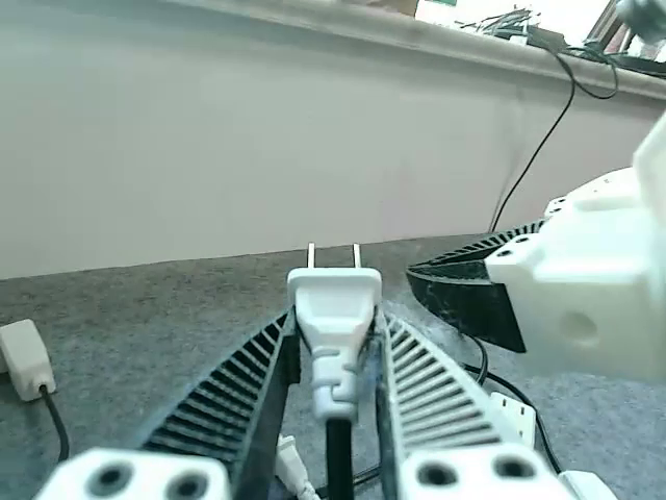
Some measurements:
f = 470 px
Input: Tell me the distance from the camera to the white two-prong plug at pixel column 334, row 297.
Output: ~5.0 in
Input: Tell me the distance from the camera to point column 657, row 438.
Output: ~13.2 in
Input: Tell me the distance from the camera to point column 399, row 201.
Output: ~21.8 in
